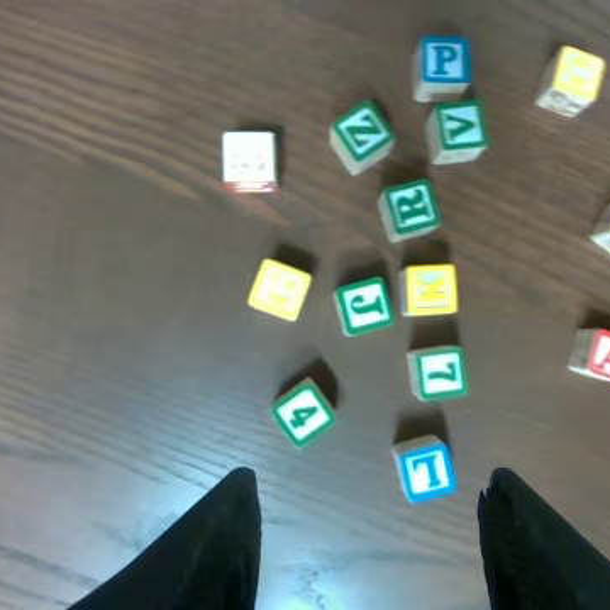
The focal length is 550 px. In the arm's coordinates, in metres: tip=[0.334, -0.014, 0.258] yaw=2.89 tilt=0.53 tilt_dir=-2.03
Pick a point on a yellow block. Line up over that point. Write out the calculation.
Yellow block: at (282, 285)
Going straight down, the gripper lands at: (316, 386)
Offset right in the picture ≈ -0.022 m
Offset up in the picture ≈ 0.060 m
Picture right, in the arm's axes = (cos(yaw), sin(yaw)) = (cos(2.89), sin(2.89)) = (-0.969, 0.249)
Picture up, in the arm's axes = (-sin(yaw), cos(yaw)) = (-0.249, -0.969)
Move = offset right × picture right + offset up × picture up = -0.022 × (-0.969, 0.249) + 0.060 × (-0.249, -0.969) = (0.006, -0.064) m
New position = tip + move = (0.334, -0.014) + (0.006, -0.064) = (0.340, -0.078) m
Length of the move = √(0.006² + (-0.064)²) = 0.064 m
Lined up before the move (within 0.02 m)? 0.064 ≥ 0.02, so no
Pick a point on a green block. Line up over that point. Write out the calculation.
Green block: at (304, 414)
Going straight down, the gripper lands at: (316, 386)
Offset right in the picture ≈ -0.007 m
Offset up in the picture ≈ -0.016 m
Picture right, in the arm's axes = (cos(yaw), sin(yaw)) = (cos(2.89), sin(2.89)) = (-0.969, 0.249)
Picture up, in the arm's axes = (-sin(yaw), cos(yaw)) = (-0.249, -0.969)
Move = offset right × picture right + offset up × picture up = -0.007 × (-0.969, 0.249) + (-0.016) × (-0.249, -0.969) = (0.011, 0.014) m
New position = tip + move = (0.334, -0.014) + (0.011, 0.014) = (0.345, 0.000) m
Length of the move = √(0.011² + 0.014²) = 0.018 m
Lined up before the move (within 0.02 m)? 0.018 < 0.02, so yes
